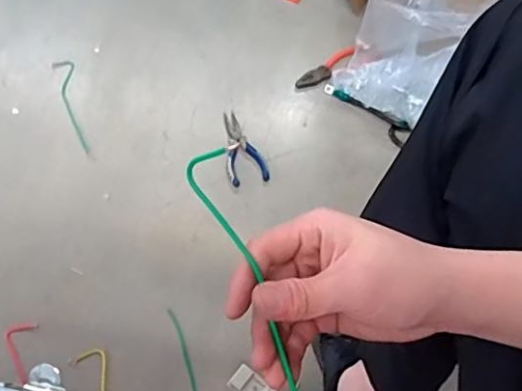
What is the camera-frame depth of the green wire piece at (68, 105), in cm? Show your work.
Edges: (69, 60), (86, 155)
Real size across the view ≈ 17.9 cm
Size in the image = √((86 − 69)² + (155 − 60)²) = 97 px
Focal length ≈ 560 px
Depth = focal length × real size / size in the image = 560 × 17.9 / 97 = 103.3 cm
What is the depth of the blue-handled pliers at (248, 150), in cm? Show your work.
Edges: (224, 112), (238, 187)
Real size across the view ≈ 13.6 cm
Size in the image = √((238 − 224)² + (187 − 112)²) = 76 px
Depth = focal length × real size / size in the image = 560 × 13.6 / 76 = 100.2 cm
